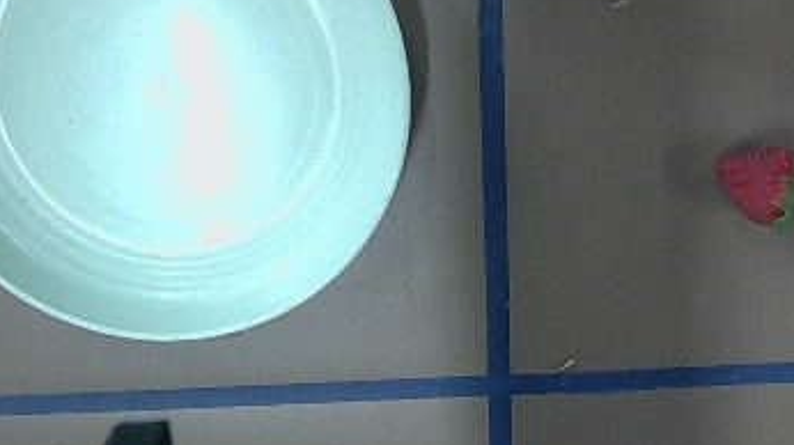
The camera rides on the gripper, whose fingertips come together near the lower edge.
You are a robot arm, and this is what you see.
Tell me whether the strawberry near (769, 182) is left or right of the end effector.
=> right
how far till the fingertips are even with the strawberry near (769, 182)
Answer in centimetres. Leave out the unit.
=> 25.9
